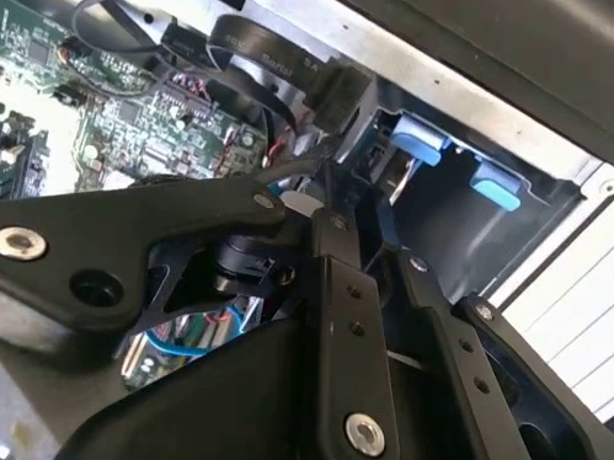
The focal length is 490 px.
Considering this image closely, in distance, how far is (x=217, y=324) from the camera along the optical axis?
0.32 meters

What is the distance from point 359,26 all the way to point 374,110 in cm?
3.2

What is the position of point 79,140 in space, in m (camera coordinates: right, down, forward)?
(-0.147, -0.058, 0.319)

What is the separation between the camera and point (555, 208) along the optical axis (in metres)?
0.15

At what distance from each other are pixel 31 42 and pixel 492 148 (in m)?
0.28

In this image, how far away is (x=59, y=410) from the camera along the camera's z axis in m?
0.06

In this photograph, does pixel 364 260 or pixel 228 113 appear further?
pixel 228 113

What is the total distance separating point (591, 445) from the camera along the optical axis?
8.6cm

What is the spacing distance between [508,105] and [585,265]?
26.4 centimetres

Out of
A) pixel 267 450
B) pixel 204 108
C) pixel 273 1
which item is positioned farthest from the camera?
pixel 204 108

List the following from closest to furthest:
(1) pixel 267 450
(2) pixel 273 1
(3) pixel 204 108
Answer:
(1) pixel 267 450, (2) pixel 273 1, (3) pixel 204 108

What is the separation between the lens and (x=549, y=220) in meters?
0.15

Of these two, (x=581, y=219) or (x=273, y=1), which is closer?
(x=273, y=1)

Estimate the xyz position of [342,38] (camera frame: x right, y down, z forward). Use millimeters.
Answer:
(9, -50, 126)

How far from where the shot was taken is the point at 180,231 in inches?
3.55

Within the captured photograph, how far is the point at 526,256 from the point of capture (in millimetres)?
159

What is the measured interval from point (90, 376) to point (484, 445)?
58 millimetres

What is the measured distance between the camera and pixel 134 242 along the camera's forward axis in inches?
3.21

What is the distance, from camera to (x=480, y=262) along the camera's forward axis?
0.19m

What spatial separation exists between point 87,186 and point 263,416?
1.008ft

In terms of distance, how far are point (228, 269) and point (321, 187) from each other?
0.05 m

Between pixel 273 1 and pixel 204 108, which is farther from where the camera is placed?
pixel 204 108

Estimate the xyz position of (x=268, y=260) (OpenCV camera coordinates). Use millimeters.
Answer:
(-8, 7, 110)
